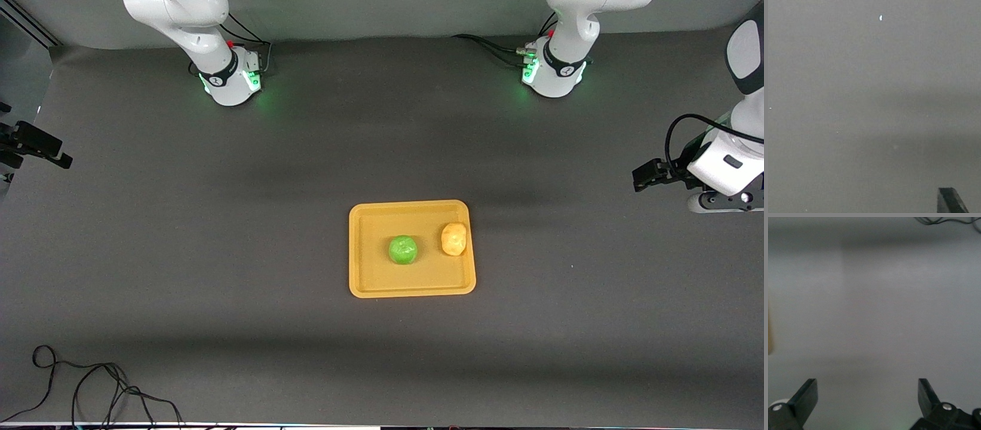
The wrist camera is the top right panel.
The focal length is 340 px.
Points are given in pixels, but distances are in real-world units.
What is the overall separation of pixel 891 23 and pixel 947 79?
11.8 centimetres

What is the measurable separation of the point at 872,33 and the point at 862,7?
3.9 centimetres

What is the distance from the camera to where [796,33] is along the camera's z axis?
497mm

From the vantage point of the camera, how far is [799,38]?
0.499 metres

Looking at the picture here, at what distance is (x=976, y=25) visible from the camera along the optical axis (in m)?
0.493

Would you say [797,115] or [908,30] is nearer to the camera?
[908,30]

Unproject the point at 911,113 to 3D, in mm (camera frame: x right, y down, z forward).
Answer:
(56, 10, 531)

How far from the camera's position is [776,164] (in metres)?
0.557

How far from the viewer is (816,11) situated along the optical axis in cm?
48.8

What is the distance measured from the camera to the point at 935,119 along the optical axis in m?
0.534

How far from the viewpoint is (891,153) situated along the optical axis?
1.804 ft

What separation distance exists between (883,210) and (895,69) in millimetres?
236

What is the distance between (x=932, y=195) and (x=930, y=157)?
0.219ft

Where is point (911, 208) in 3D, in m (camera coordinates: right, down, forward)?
(0.060, 0.166, 0.577)

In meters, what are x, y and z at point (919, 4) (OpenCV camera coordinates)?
(0.064, -0.147, 0.485)

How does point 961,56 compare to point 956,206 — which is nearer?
point 956,206

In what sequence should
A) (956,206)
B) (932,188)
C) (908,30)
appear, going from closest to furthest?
1. (956,206)
2. (908,30)
3. (932,188)

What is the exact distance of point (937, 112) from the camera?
0.531 m

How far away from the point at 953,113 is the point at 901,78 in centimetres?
9.7

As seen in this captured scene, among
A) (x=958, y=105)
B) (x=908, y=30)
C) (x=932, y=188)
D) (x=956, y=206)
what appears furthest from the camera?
(x=932, y=188)

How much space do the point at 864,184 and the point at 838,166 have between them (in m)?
0.051

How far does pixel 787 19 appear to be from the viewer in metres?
0.491

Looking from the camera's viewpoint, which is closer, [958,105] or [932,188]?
[958,105]
